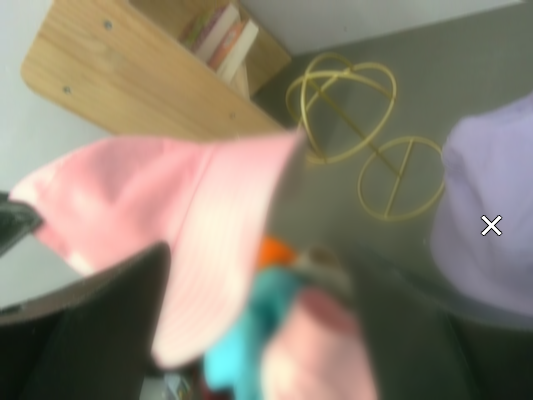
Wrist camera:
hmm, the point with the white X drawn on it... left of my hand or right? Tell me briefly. Right, no doubt.
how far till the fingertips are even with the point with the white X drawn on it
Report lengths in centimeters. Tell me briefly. About 3.7 centimetres, forward only.
